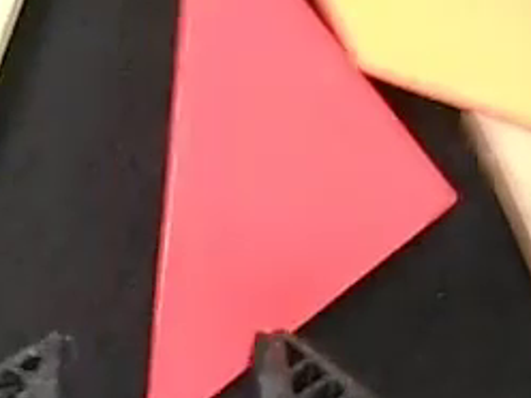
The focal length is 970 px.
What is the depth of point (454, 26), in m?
0.164
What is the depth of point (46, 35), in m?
0.166
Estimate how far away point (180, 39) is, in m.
0.163
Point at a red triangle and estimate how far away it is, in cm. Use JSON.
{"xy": [302, 182], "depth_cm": 16.7}
